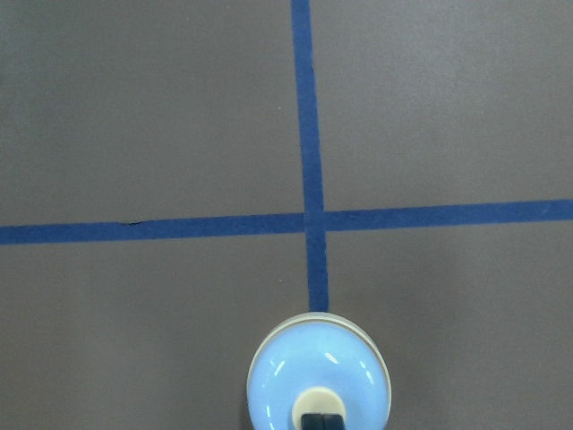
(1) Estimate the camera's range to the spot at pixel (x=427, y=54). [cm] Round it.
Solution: 20 centimetres
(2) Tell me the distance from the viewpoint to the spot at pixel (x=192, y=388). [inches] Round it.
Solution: 8 inches
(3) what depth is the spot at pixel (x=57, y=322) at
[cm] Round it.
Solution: 21 centimetres
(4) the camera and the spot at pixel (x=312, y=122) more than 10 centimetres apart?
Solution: yep
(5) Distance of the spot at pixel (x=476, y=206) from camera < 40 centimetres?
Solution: yep
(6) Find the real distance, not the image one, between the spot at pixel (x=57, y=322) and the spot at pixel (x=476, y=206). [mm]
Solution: 212 millimetres
